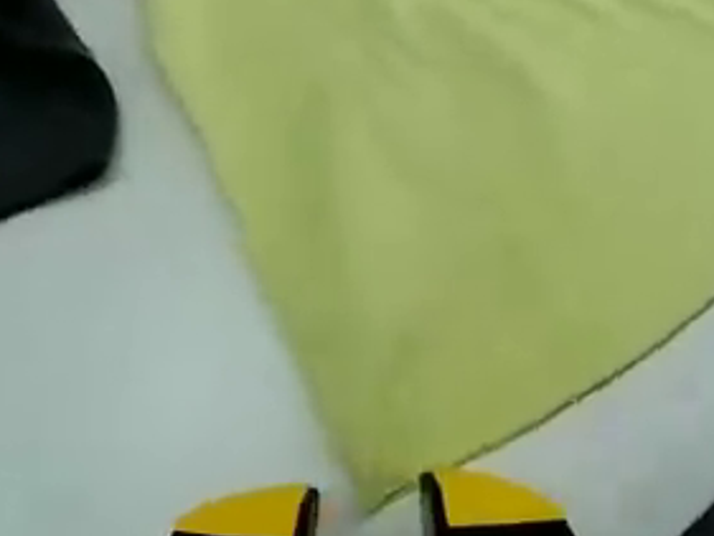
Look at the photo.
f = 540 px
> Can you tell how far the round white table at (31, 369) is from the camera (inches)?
5.7
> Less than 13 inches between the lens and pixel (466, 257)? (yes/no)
yes
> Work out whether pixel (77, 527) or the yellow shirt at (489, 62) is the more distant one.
yellow shirt at (489, 62)
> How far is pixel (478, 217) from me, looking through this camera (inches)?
5.6
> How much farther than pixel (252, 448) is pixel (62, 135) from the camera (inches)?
1.3
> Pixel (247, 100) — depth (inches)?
6.4
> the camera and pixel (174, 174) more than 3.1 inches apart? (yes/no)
yes
